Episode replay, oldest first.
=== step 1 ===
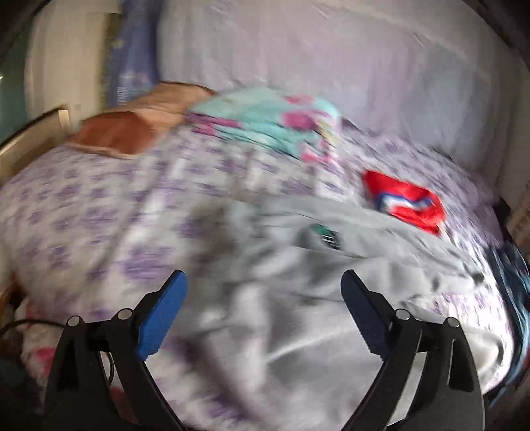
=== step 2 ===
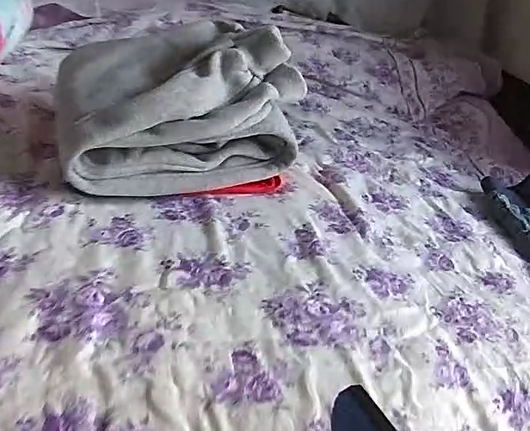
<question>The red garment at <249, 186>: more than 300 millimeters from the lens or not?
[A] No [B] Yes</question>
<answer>B</answer>
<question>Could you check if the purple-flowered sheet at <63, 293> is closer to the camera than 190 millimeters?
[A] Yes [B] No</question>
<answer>B</answer>
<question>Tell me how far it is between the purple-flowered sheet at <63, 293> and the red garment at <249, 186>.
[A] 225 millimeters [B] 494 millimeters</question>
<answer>A</answer>
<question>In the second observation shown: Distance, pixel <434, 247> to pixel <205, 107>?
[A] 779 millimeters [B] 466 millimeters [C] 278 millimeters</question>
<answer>C</answer>
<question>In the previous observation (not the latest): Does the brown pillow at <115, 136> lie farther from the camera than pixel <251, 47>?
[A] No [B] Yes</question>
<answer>A</answer>
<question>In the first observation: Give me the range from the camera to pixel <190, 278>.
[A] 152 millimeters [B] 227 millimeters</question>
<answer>B</answer>
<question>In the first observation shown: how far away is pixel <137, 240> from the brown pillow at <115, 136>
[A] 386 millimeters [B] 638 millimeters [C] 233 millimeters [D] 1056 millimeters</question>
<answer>A</answer>
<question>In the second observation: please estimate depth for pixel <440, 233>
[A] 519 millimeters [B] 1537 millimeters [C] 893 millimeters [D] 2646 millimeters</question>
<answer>A</answer>
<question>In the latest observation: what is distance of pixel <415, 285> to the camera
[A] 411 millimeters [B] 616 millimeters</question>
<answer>A</answer>
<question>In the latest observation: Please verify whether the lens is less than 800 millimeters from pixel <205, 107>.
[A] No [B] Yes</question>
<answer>B</answer>
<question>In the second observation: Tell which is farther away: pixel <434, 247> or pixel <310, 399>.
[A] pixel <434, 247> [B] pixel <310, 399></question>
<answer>A</answer>
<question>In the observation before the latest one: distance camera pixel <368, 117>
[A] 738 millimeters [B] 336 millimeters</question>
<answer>A</answer>
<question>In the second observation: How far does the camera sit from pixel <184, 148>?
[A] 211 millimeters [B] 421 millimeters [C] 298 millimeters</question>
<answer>B</answer>
